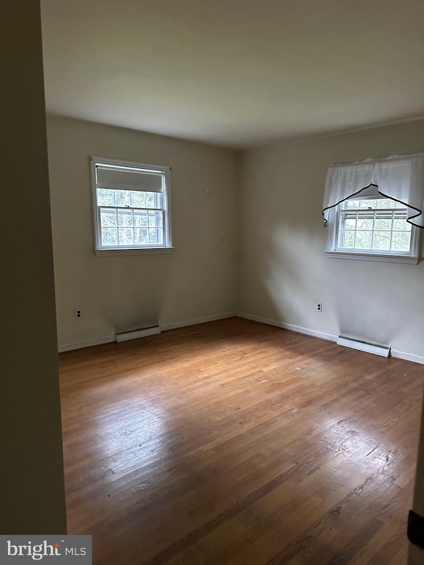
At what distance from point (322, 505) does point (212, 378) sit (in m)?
1.72

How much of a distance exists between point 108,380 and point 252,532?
6.89 ft

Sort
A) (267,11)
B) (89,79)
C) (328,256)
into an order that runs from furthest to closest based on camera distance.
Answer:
(328,256) > (89,79) > (267,11)

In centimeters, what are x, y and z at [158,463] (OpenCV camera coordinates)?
(-33, 112, 226)

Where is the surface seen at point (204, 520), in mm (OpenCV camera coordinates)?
(-38, 1193, 1815)

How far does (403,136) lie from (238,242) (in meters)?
2.71

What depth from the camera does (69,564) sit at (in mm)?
1384

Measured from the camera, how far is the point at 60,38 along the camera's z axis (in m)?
2.18

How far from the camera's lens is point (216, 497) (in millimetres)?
1971

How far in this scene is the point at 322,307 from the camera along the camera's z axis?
15.7 ft

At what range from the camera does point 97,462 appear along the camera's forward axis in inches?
89.2

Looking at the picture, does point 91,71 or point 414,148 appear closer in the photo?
point 91,71

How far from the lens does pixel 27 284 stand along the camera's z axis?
3.68 feet

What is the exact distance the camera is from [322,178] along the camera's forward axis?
460 centimetres

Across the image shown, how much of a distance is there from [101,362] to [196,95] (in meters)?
2.80

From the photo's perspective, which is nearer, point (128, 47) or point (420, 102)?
point (128, 47)

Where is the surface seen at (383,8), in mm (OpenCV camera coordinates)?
(884, -1412, 1874)

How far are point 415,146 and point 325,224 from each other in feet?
4.13

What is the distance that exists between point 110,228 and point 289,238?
2400 mm

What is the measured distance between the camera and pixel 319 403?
3031mm

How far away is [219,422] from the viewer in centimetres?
273

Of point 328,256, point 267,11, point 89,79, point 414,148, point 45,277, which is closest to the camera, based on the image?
point 45,277

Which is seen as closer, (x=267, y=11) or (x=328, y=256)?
(x=267, y=11)
